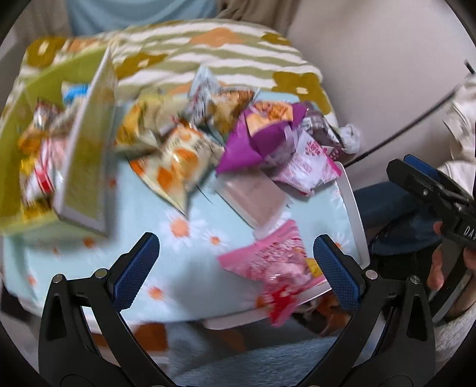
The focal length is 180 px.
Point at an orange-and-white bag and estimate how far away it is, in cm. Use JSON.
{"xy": [175, 161], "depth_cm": 22.1}
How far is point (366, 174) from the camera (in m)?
0.763
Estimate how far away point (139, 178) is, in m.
0.257
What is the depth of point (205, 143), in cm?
24.2
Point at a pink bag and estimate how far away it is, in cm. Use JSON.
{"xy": [274, 262], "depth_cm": 20.9}
